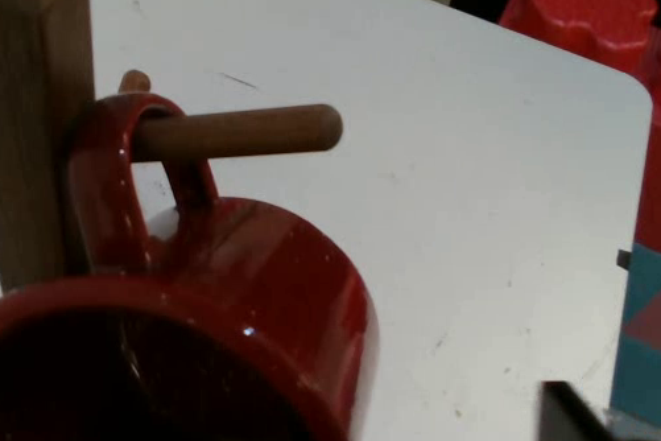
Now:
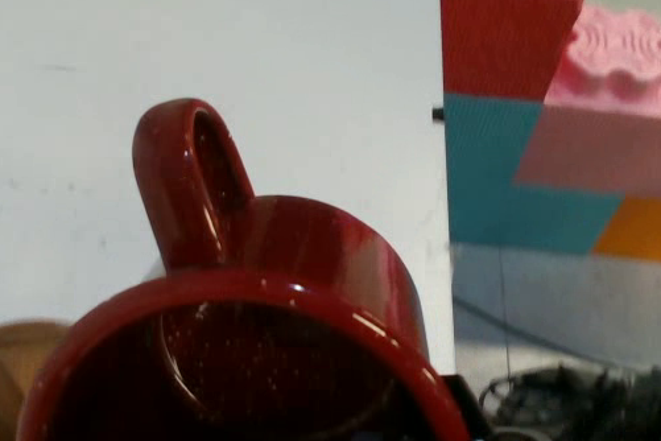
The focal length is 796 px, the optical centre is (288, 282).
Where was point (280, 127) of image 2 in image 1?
[451, 219]
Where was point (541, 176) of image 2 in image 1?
[653, 335]
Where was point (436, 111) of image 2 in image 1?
[622, 254]
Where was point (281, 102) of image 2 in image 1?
[458, 192]
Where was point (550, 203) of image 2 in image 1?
[650, 365]
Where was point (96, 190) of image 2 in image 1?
hidden
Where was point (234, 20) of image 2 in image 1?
[428, 91]
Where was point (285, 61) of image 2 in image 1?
[472, 150]
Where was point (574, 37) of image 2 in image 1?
out of view
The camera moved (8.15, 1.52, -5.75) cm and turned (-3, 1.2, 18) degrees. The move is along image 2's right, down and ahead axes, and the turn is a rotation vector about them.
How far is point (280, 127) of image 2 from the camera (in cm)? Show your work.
Match in image 1: (451, 219)
Lens distortion: small
With the camera's turn undone = (451, 219) rotated by (3, -1.2, -18) degrees = (401, 133)
Disparity in x = 401 - 280 = 121 px
Pixels from centre = 401 - 288 = 113 px
Depth = (focal length * move right - pixels from centre * move ahead) / disparity = (796 * 8.15 - 113 * (-5.75)) / 121 = (6487.4 - (-649.75)) / 121 = 7137.15 / 121 = 59.0 cm
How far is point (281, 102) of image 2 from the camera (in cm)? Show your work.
Match in image 1: (458, 192)
Lens distortion: small
With the camera's turn undone = (458, 192) rotated by (3, -1.2, -18) degrees = (400, 105)
Disparity in x = 400 - 281 = 119 px
Pixels from centre = 400 - 288 = 112 px
Depth = (focal length * move right - pixels from centre * move ahead) / disparity = (796 * 8.15 - 112 * (-5.75)) / 119 = (6487.4 - (-644)) / 119 = 7131.4 / 119 = 59.9 cm
